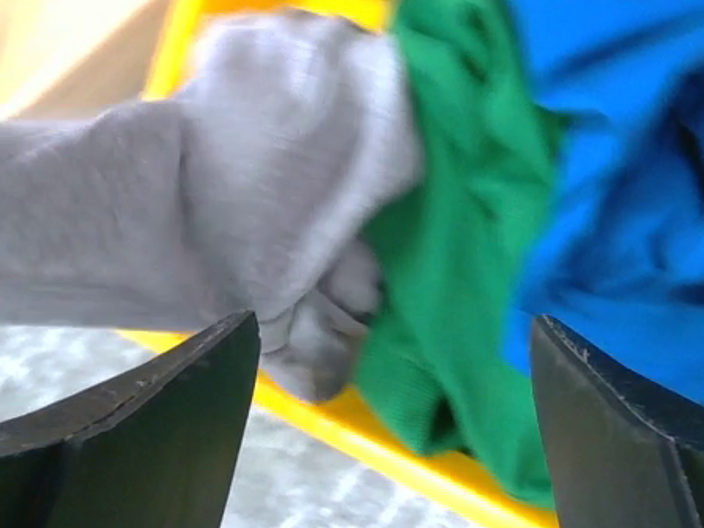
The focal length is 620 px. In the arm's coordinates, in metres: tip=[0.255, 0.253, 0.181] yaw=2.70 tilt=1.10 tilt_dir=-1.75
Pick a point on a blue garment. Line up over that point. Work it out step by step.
Blue garment: pixel (703, 59)
Going straight down, the gripper lands at: (517, 339)
Gap right in the picture ~ 0.071 m
Gap up in the picture ~ 0.083 m
Picture right, in the arm's axes = (cos(yaw), sin(yaw)) = (cos(2.70), sin(2.70)) = (-0.904, 0.427)
Picture up, in the arm's axes = (-sin(yaw), cos(yaw)) = (-0.427, -0.904)
Move = gap right * picture right + gap up * picture up = 0.071 * (-0.904, 0.427) + 0.083 * (-0.427, -0.904) = (-0.100, -0.045) m
Target = tip + move = (0.255, 0.253) + (-0.100, -0.045) = (0.155, 0.208) m
Length of the move = sqrt((-0.100)**2 + (-0.045)**2) = 0.110 m
Already lined up (within 0.02 m)? 0.110 >= 0.02, so no
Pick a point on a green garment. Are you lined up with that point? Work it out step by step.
Green garment: pixel (451, 243)
Going straight down, the gripper lands at: (517, 339)
Gap right in the picture ~ -0.027 m
Gap up in the picture ~ 0.039 m
Picture right, in the arm's axes = (cos(yaw), sin(yaw)) = (cos(2.70), sin(2.70)) = (-0.904, 0.427)
Picture up, in the arm's axes = (-sin(yaw), cos(yaw)) = (-0.427, -0.904)
Move = gap right * picture right + gap up * picture up = -0.027 * (-0.904, 0.427) + 0.039 * (-0.427, -0.904) = (0.008, -0.047) m
Target = tip + move = (0.255, 0.253) + (0.008, -0.047) = (0.263, 0.206) m
Length of the move = sqrt(0.008**2 + (-0.047)**2) = 0.048 m
Lined up (within 0.02 m)? 0.048 >= 0.02, so no
